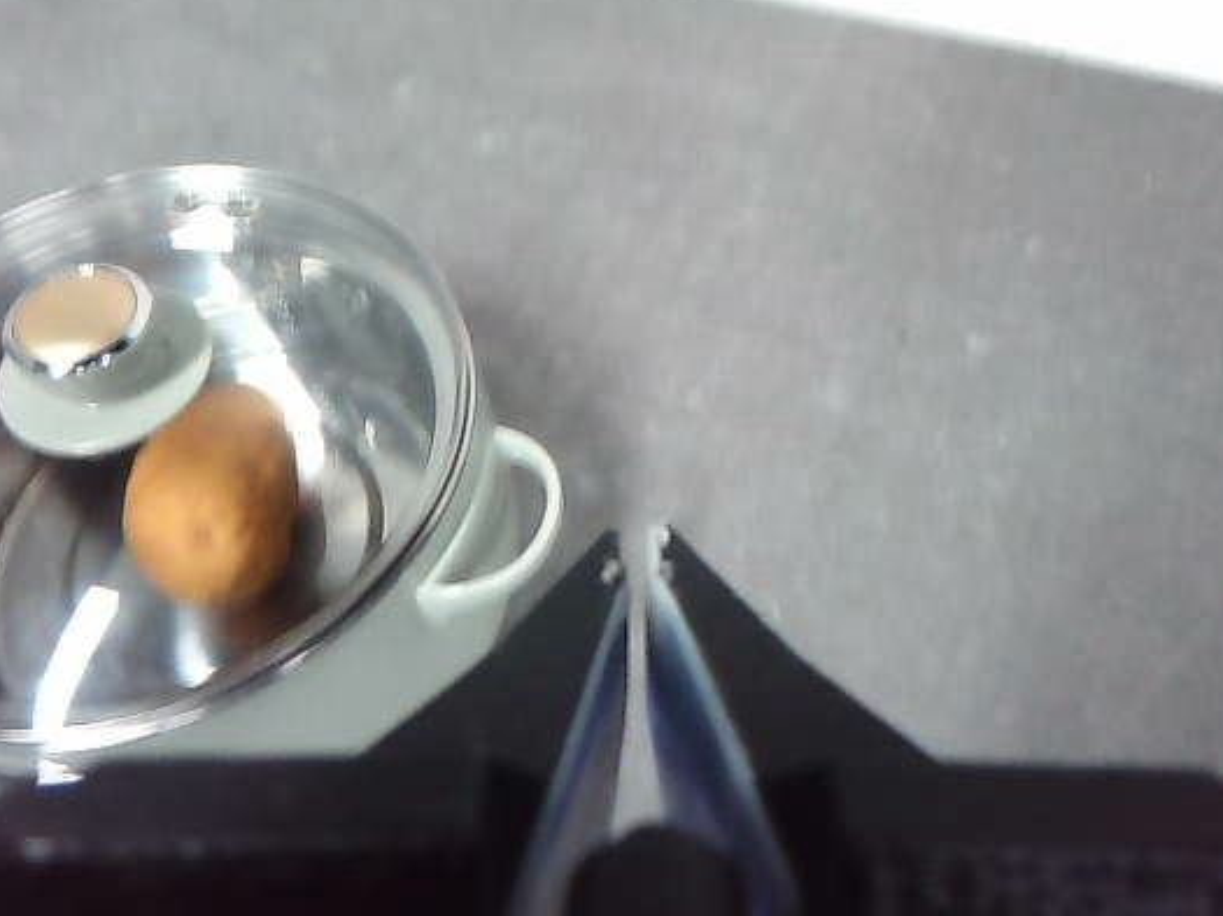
[request] Counting items across the picture from one side, which side, left or right, should you count from for the lid to be counted after the knob?
A. left B. right
[reply] A.
[request] To move the knob closer to the middle of the picture, which way would it have to go, right or left?
A. right B. left
[reply] A.
[request] Suppose a robot must pull the orange-brown potato, not push it, so it lines up with the image centre. Which side of the orange-brown potato should the gripper hold, left or right?
A. right B. left
[reply] A.
